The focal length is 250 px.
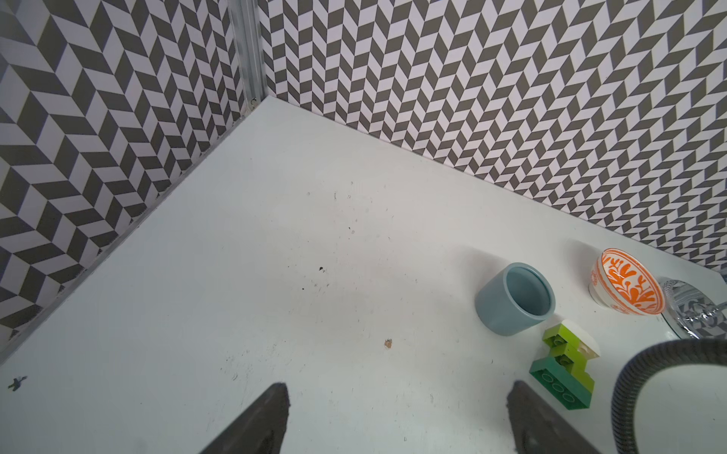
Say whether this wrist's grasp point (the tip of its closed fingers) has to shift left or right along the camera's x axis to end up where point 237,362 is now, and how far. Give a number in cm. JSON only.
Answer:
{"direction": "left", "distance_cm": 15.8}

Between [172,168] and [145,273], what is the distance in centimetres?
18.3

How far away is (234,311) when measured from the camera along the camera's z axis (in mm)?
292

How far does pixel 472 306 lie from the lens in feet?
1.246

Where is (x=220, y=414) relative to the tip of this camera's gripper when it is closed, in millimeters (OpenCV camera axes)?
(-159, 102, 147)

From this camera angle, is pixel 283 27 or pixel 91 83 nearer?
pixel 91 83

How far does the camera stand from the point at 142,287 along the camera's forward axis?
282mm

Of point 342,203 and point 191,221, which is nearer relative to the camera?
point 191,221

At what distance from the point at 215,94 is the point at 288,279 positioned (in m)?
0.348

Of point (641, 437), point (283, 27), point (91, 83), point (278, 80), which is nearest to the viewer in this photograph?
point (91, 83)

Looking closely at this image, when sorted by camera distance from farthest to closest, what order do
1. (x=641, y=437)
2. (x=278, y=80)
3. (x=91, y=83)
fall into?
(x=278, y=80) > (x=641, y=437) > (x=91, y=83)

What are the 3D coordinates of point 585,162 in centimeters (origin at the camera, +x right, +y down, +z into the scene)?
(40.3, -15.8, 51.3)

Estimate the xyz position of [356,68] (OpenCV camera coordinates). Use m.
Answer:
(-0.053, -0.306, 0.469)

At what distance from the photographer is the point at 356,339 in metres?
0.311

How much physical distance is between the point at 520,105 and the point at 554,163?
145mm

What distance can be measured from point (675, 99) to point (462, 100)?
0.335m

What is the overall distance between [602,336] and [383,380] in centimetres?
37.7

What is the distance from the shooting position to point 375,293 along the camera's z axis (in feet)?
1.147

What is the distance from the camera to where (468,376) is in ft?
1.060

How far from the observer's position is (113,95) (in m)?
0.285

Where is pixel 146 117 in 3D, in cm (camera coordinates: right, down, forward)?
(-31.2, -15.5, 32.9)

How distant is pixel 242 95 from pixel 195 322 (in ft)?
1.407

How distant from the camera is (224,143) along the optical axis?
0.426 meters

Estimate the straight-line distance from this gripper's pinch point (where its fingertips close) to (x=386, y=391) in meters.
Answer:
0.222

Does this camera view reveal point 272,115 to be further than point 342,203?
Yes

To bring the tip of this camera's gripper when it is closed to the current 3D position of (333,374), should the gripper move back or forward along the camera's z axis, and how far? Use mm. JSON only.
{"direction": "forward", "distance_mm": 189}

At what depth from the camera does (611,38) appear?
376 mm
